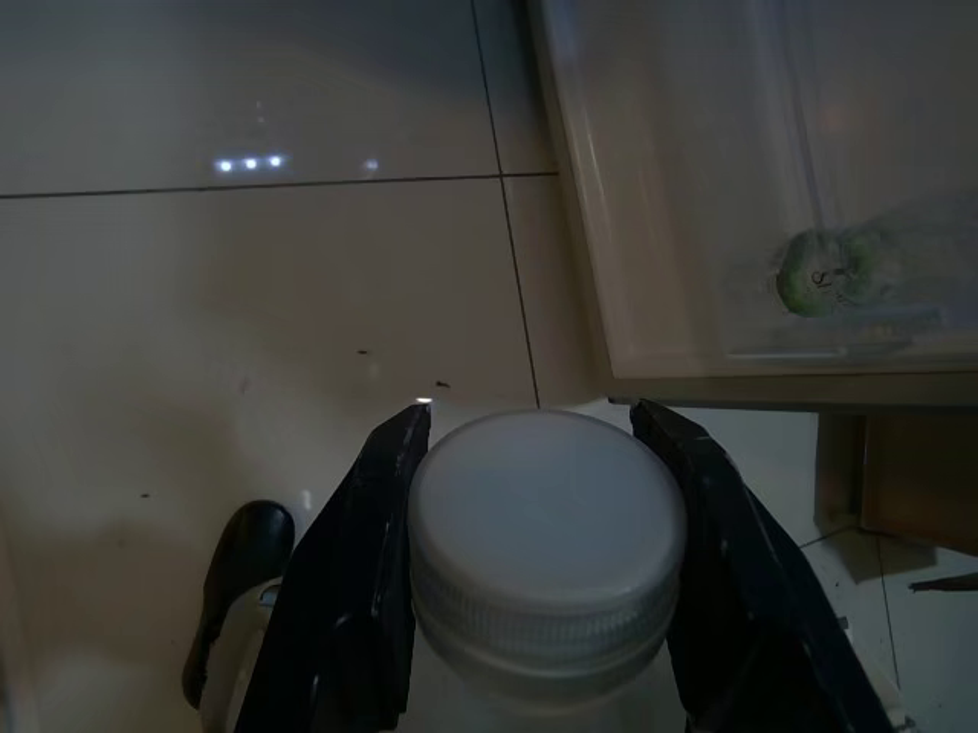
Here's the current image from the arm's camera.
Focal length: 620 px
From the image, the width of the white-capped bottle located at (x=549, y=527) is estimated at 0.032 m.
